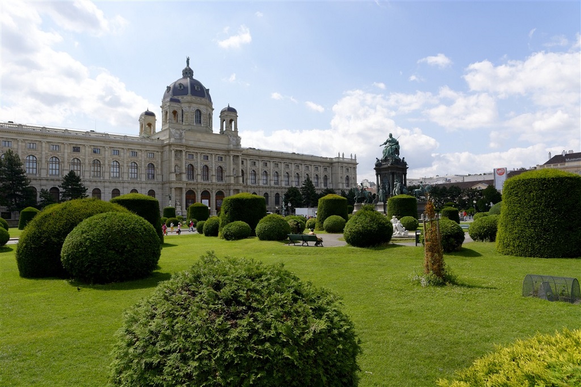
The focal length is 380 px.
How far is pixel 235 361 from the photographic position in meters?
2.91

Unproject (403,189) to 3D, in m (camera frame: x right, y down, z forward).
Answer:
(11.40, -0.37, 38.00)

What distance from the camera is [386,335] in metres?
6.20

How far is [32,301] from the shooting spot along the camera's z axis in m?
8.73

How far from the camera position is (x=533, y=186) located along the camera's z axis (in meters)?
13.3

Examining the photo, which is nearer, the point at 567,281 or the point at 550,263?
the point at 567,281

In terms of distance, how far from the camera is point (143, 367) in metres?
3.03

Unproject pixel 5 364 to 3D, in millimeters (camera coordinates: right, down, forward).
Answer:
(-4013, 2405, 5293)

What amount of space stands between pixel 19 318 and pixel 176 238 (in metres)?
20.6

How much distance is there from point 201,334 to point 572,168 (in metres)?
83.6

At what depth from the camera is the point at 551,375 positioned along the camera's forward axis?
245 cm

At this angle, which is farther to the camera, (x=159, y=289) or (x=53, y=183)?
(x=53, y=183)

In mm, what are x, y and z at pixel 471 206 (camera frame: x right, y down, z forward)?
(33267, 2343, 68875)

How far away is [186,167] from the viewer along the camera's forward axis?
74.2 metres

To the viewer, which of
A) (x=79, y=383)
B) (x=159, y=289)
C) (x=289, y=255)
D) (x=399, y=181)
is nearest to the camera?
(x=159, y=289)

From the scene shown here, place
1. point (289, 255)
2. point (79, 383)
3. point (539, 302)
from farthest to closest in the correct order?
point (289, 255)
point (539, 302)
point (79, 383)

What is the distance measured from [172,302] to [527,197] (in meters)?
13.8

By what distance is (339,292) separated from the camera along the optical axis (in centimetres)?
902

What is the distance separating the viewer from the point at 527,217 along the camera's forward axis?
520 inches

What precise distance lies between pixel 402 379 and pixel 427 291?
4568mm

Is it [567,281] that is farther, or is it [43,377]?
[567,281]

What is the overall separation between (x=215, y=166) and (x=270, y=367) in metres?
77.0

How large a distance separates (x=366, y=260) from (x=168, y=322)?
37.7 feet
